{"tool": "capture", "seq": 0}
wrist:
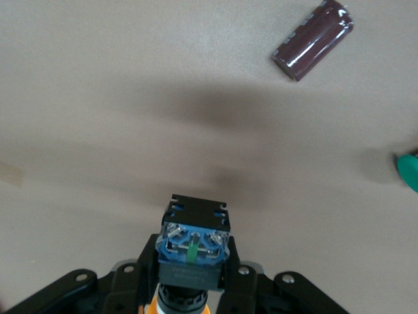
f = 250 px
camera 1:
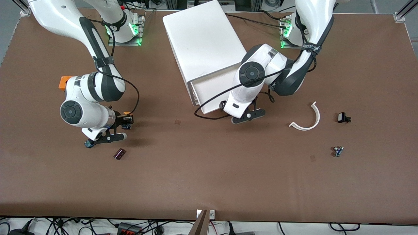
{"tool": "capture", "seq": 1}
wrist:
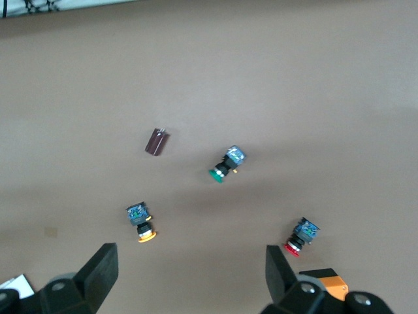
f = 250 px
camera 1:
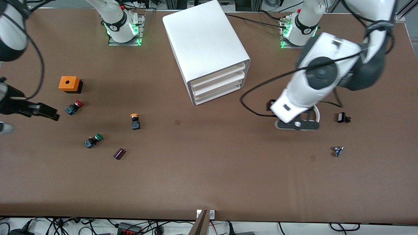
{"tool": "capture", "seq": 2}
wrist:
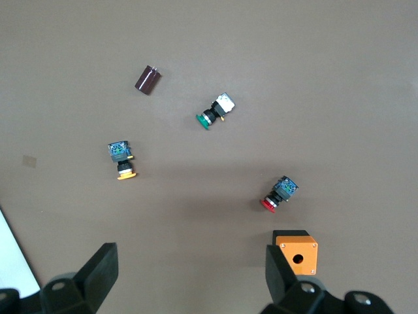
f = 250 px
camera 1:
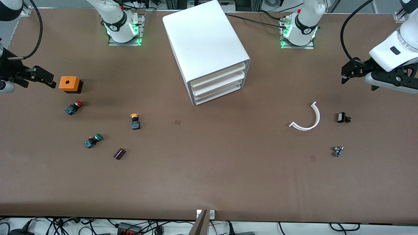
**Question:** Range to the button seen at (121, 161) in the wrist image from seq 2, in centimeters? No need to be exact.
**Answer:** 53 cm

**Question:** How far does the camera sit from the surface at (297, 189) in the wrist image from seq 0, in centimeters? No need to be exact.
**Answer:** 24 cm

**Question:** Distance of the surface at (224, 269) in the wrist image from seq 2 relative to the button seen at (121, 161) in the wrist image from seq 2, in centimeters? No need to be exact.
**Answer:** 34 cm

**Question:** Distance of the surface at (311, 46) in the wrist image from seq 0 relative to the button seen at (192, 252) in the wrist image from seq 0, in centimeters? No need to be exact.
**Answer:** 16 cm

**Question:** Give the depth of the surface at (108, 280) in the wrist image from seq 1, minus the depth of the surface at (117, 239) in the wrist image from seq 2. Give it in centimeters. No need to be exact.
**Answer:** -44 cm

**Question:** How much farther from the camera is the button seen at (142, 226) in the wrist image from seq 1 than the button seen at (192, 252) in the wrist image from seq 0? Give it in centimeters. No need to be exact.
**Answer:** 40 cm

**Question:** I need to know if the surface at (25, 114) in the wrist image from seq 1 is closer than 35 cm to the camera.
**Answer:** no

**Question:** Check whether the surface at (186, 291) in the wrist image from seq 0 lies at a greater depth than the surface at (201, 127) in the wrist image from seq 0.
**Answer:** no

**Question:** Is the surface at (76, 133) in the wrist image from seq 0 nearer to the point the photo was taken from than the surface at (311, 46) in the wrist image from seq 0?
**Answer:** no

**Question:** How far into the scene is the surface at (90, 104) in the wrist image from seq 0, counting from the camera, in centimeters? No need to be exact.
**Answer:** 23 cm

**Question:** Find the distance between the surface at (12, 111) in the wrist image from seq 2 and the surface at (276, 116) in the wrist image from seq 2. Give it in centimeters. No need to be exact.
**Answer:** 56 cm

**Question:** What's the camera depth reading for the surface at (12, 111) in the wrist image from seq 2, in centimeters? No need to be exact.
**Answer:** 54 cm

